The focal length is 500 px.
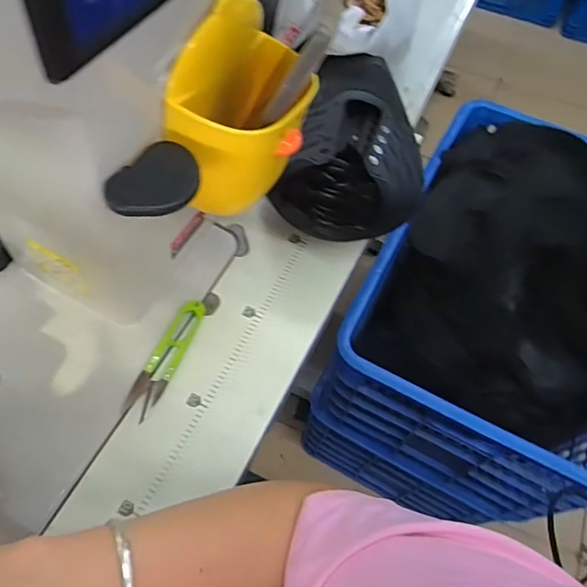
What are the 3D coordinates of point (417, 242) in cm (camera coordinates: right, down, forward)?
(19.9, -8.1, 80.7)

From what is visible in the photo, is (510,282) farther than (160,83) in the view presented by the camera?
Yes

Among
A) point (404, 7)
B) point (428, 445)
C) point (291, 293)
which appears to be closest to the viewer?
point (291, 293)

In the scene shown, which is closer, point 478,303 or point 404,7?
point 404,7

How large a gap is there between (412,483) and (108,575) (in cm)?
77.7

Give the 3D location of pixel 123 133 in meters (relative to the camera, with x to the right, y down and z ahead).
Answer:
(-0.095, -0.090, 0.282)

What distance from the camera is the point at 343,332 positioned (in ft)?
2.218

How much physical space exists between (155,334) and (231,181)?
0.190 meters

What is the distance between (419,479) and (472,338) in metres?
0.311

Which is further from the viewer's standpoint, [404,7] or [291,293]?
[404,7]

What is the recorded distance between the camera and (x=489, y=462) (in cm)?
71.4

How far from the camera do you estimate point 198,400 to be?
44.7cm

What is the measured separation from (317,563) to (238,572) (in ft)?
0.168

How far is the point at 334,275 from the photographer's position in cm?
51.4

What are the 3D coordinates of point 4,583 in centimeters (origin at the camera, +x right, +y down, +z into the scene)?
(-13.4, 13.5, 23.4)

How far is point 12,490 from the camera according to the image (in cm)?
39.4

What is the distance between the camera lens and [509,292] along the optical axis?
697mm

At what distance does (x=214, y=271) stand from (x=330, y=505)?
0.881ft

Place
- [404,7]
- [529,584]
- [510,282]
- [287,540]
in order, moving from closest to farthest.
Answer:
[529,584] < [287,540] < [404,7] < [510,282]

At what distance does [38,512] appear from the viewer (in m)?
0.393

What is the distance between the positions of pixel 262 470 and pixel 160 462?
32.14 inches

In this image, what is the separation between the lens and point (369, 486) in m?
1.075

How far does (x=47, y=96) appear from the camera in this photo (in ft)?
0.707
